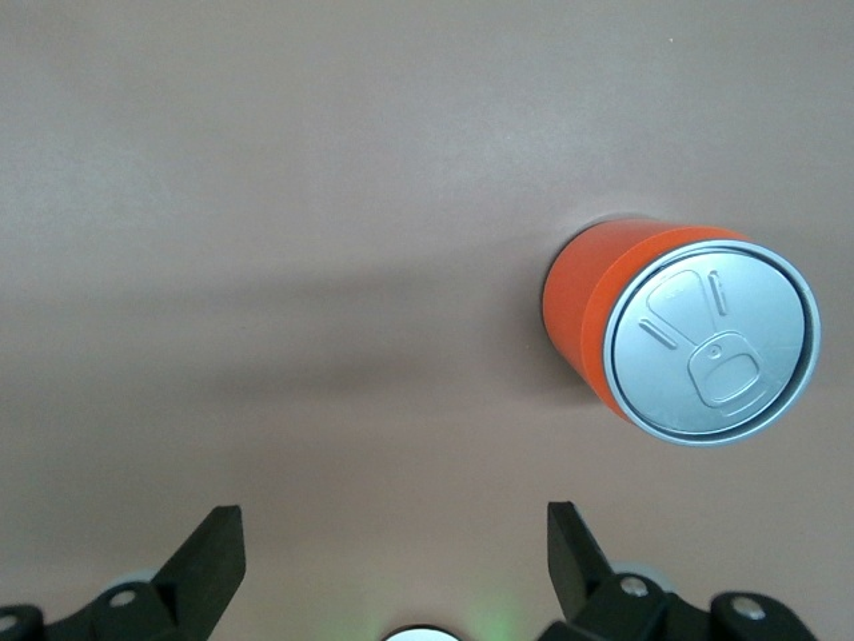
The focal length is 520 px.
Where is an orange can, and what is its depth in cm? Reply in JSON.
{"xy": [686, 323], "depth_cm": 39.0}
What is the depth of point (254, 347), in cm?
61.3
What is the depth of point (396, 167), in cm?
56.5
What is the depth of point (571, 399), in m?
0.620
